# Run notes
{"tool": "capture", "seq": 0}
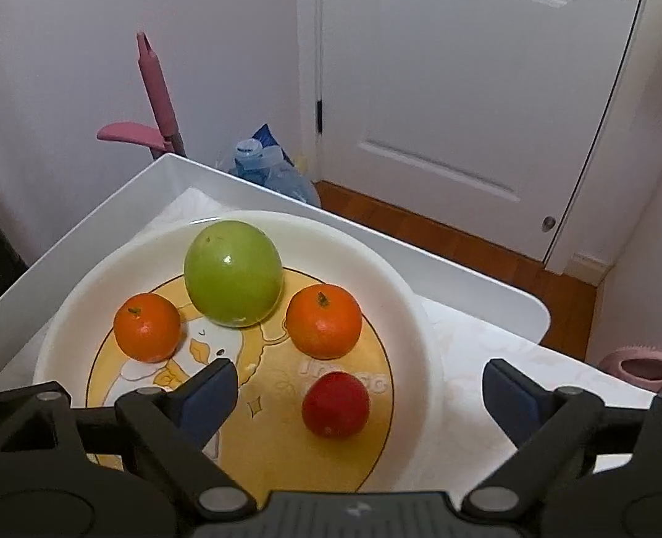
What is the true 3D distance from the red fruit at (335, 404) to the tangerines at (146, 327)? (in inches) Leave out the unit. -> 4
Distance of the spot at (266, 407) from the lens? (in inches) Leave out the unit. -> 9
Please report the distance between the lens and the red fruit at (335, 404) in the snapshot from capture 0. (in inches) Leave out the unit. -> 8
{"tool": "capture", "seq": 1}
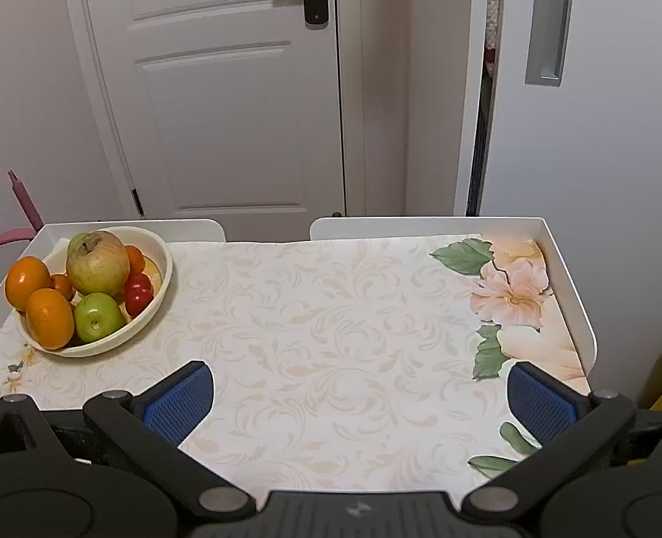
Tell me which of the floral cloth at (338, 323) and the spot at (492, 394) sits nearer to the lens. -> spot at (492, 394)
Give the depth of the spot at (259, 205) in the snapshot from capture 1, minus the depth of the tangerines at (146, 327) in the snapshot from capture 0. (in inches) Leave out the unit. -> 54
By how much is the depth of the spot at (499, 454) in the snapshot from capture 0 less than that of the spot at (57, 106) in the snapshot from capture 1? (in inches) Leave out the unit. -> 37
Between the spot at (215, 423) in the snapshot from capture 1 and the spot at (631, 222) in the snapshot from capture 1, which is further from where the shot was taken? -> spot at (631, 222) in the snapshot from capture 1
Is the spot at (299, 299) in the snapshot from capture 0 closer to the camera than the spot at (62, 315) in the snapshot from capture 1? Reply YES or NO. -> YES.
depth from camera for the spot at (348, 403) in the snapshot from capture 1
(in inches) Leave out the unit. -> 15
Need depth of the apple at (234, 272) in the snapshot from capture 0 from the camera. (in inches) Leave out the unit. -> 9
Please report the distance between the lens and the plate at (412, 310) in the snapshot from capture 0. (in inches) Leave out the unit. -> 9
